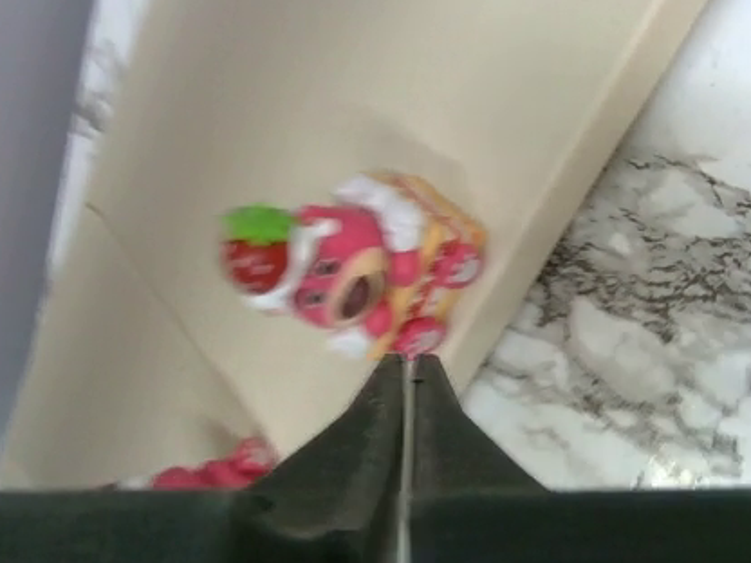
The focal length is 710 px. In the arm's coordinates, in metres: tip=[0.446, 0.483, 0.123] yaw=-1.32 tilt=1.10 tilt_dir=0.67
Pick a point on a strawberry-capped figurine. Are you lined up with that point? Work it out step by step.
Strawberry-capped figurine: at (372, 266)
Where the gripper would land if lowered vertically: (606, 358)
Offset right in the picture ≈ -0.037 m
Offset up in the picture ≈ 0.026 m
Picture right, in the arm's axes = (cos(yaw), sin(yaw)) = (cos(-1.32), sin(-1.32)) = (0.248, -0.969)
Picture up, in the arm's axes = (-sin(yaw), cos(yaw)) = (0.969, 0.248)
Move = offset right × picture right + offset up × picture up = -0.037 × (0.248, -0.969) + 0.026 × (0.969, 0.248) = (0.016, 0.042) m
Goal = tip + move = (0.446, 0.483) + (0.016, 0.042) = (0.462, 0.525) m
Distance to move = √(0.016² + 0.042²) = 0.045 m
Lined up (within 0.02 m)? 0.045 ≥ 0.02, so no
